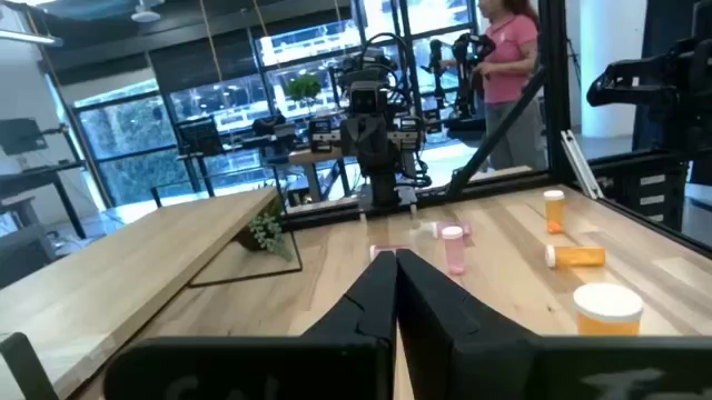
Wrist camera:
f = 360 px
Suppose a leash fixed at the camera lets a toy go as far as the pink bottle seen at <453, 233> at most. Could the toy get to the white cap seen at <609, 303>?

yes

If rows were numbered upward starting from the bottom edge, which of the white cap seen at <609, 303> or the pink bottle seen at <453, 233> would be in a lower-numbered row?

the white cap

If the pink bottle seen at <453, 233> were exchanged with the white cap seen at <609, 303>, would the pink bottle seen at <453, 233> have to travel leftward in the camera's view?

no

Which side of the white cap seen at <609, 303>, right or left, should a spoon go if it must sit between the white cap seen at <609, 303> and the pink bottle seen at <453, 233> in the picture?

left

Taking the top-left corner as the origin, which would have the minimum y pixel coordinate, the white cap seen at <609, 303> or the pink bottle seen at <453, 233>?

the pink bottle

